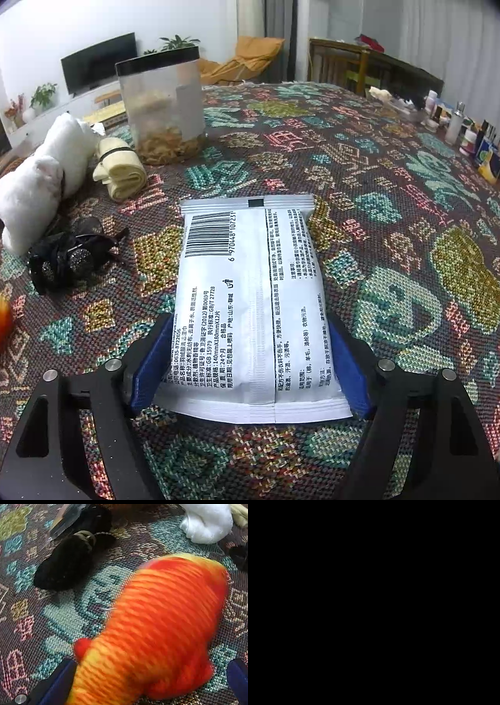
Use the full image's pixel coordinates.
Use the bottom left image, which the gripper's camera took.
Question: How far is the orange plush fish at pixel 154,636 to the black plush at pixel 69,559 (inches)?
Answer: 4.4 in or so.

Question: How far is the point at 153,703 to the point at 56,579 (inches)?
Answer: 5.6 in or so.

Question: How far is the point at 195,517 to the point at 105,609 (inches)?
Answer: 6.2 in or so.

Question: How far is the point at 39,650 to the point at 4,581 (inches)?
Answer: 4.6 in or so.

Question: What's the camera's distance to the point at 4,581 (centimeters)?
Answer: 20.5 cm, roughly.

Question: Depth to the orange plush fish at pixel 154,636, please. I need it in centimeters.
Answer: 10.8 cm.

